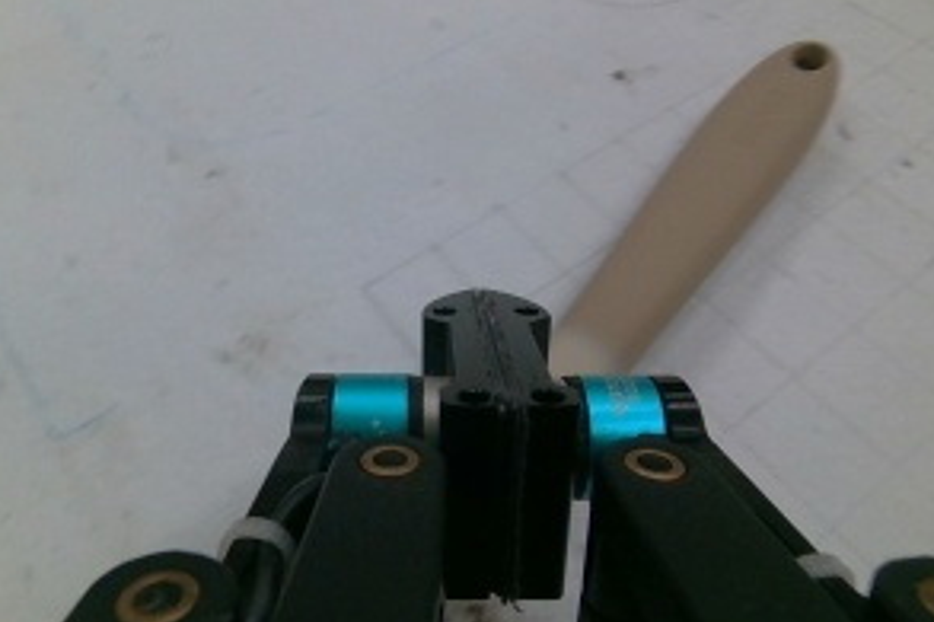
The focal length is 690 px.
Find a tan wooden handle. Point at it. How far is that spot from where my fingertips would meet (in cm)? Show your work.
Where the fingertips would meet: at (470, 364), depth: about 11.4 cm
Tan wooden handle: at (750, 138), depth: about 16.6 cm
Ahead = object depth - fingertip depth = 16.6 - 11.4 = 5.2 cm
Right of the fingertips: about 7.2 cm
Down from the fingertips: about -5.1 cm
Straight-line distance = sqrt(ahead^2 + right^2 + down^2) = sqrt(5.2^2 + 7.2^2 + (-5.1)^2) = 10.2 cm
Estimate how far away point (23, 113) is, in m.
0.193
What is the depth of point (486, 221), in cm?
16.6
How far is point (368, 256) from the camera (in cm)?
16.1
